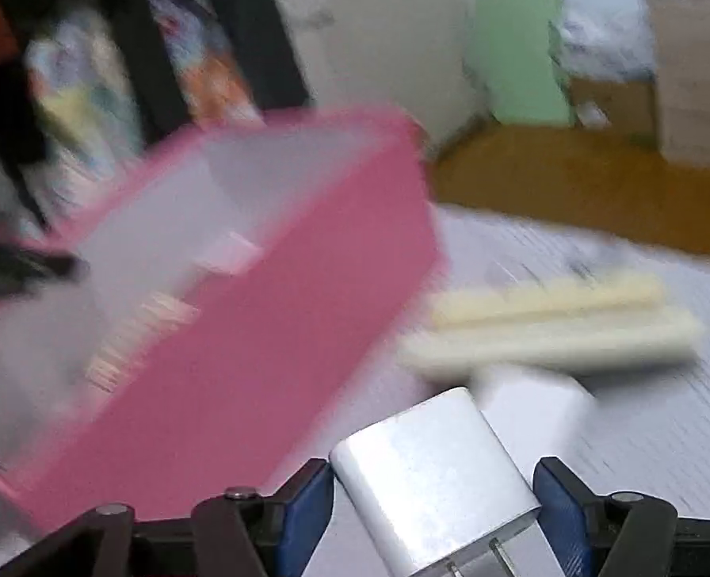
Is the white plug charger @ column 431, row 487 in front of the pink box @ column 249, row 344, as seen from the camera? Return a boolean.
true
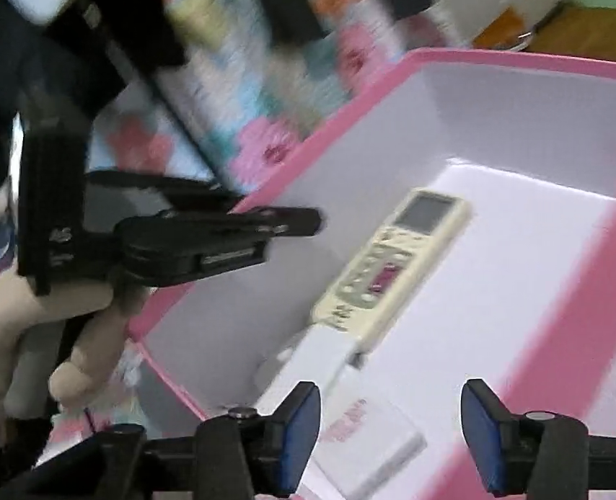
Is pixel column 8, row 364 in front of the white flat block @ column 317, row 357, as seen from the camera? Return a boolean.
true
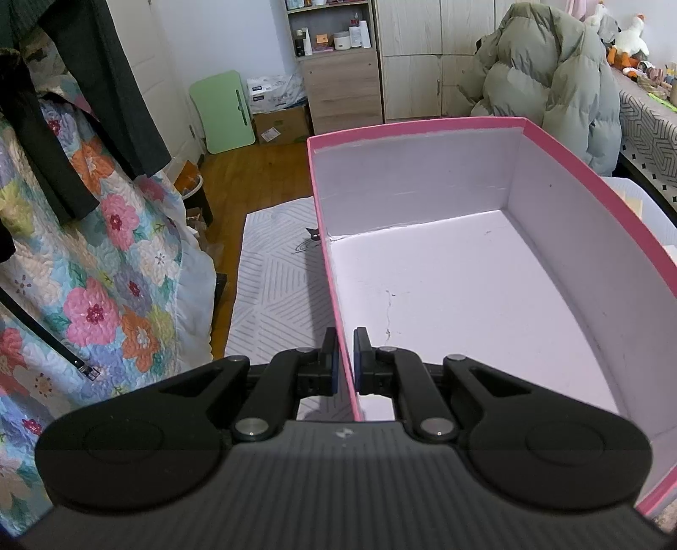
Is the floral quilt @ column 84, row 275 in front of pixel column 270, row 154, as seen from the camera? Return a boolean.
true
